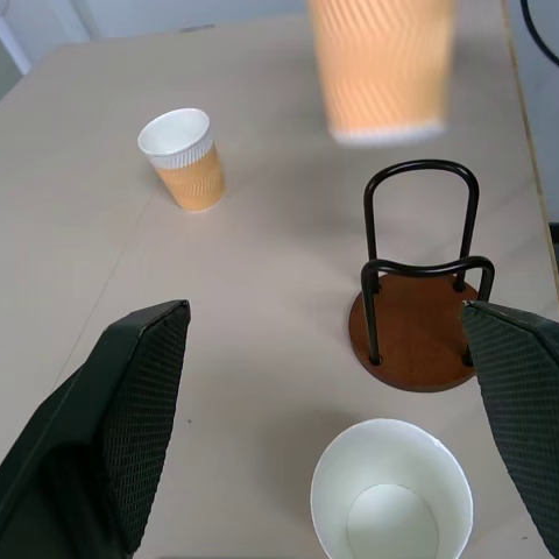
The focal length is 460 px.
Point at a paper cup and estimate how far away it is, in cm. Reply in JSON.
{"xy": [390, 497], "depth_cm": 27.5}
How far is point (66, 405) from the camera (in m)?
0.063
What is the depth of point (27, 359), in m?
0.416
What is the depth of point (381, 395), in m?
0.327
